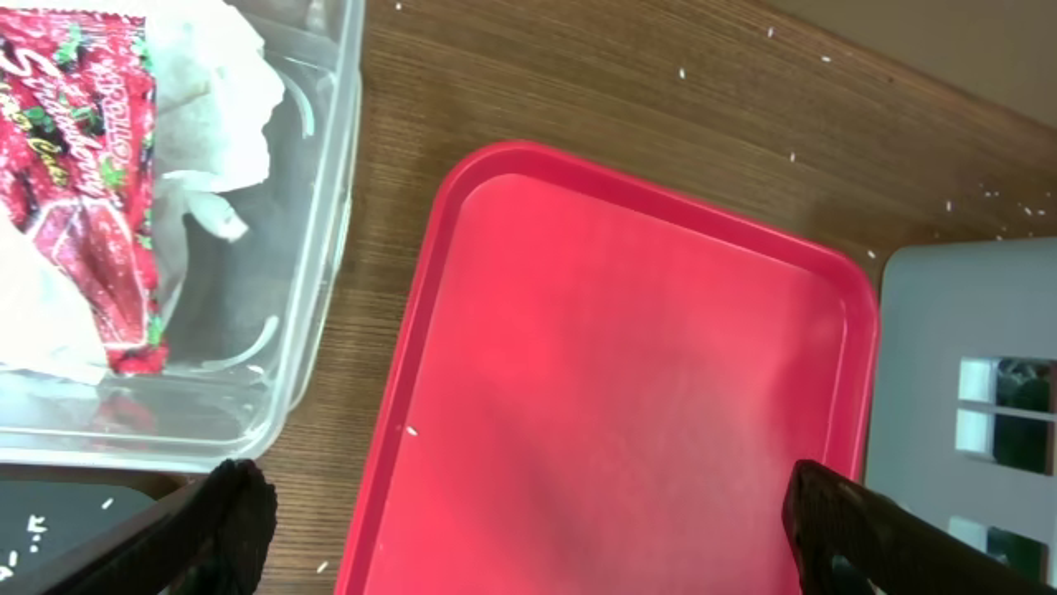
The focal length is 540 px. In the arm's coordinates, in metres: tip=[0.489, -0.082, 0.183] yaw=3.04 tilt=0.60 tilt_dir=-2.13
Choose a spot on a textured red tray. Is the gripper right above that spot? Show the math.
Textured red tray: pixel (633, 362)
Where the gripper would land: (419, 389)
Gap right in the picture ≈ 0.122 m
Gap up in the picture ≈ 0.014 m
Picture right, in the arm's axes = (cos(yaw), sin(yaw)) = (cos(3.04), sin(3.04)) = (-0.995, 0.101)
Picture up, in the arm's axes = (-sin(yaw), cos(yaw)) = (-0.101, -0.995)
Move = gap right × picture right + gap up × picture up = 0.122 × (-0.995, 0.101) + 0.014 × (-0.101, -0.995) = (-0.123, -0.002) m
Target = tip + move = (0.489, -0.082) + (-0.123, -0.002) = (0.366, -0.084) m
Distance to move = √((-0.123)² + (-0.002)²) = 0.123 m
Lined up (within 0.02 m)? 0.123 ≥ 0.02, so no
